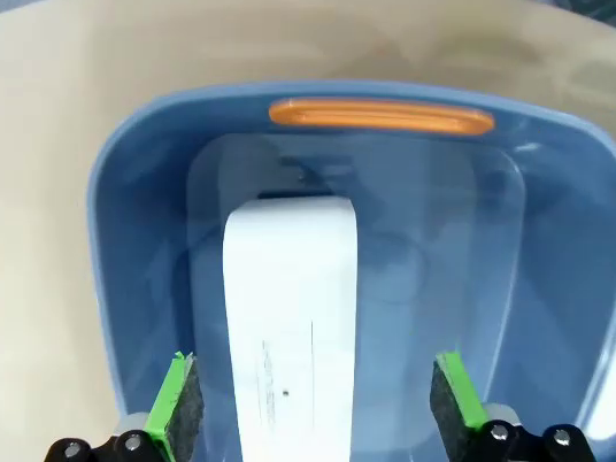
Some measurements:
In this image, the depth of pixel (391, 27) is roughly two hundred one millimetres.
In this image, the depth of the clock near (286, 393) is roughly one hundred fifty millimetres.
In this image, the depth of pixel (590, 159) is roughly one hundred thirty-three millimetres.
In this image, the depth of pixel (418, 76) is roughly two hundred six millimetres.
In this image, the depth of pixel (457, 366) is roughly one hundred twenty-four millimetres.
